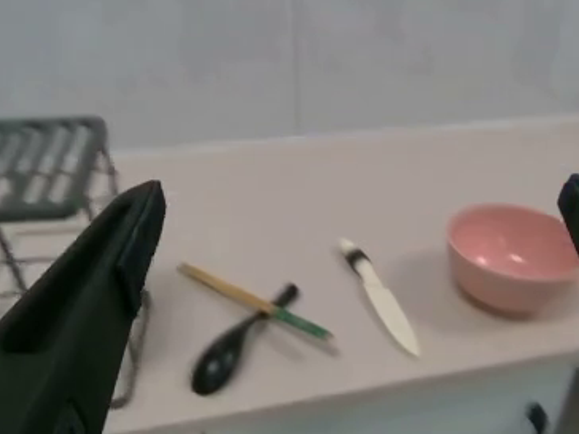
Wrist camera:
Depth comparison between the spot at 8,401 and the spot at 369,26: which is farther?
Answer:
the spot at 369,26
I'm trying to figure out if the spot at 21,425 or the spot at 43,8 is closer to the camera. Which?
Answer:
the spot at 21,425
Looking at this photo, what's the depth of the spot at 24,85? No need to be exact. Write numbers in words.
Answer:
eighty-five centimetres
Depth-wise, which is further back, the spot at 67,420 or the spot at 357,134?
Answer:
the spot at 357,134
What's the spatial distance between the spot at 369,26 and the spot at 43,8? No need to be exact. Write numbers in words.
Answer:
fifty-one centimetres
